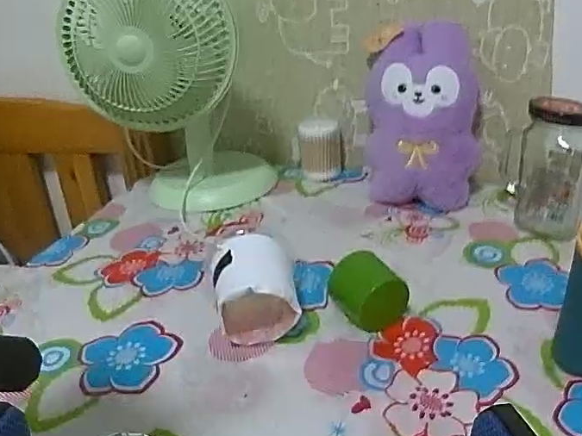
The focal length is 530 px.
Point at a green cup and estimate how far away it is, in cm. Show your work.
Location: (370, 292)
Edge pixels: (338, 262), (397, 320)
Span in pixels = sqrt((397 - 338)**2 + (320 - 262)**2) = 83 px
True span ~ 6.7 cm
Depth = focal length * true span / span in pixels = 530 * 6.7 / 83 = 42.8 cm
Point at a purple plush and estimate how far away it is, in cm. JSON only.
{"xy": [422, 82], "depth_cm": 55.9}
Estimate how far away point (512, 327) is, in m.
0.395
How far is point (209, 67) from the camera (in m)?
0.543
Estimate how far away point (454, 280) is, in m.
0.466
